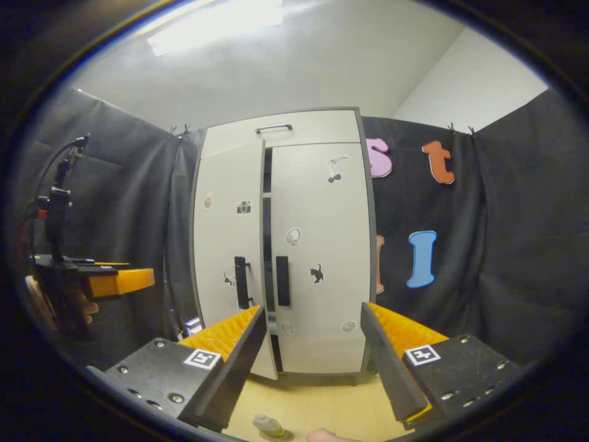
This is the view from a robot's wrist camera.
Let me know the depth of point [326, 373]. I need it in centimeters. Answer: 42.6 cm.
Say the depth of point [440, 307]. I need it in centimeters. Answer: 72.7 cm.
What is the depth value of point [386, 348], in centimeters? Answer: 7.3 cm.
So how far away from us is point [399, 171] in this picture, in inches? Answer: 31.8 in.
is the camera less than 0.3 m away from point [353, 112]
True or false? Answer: False.
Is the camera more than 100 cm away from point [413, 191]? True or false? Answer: False.
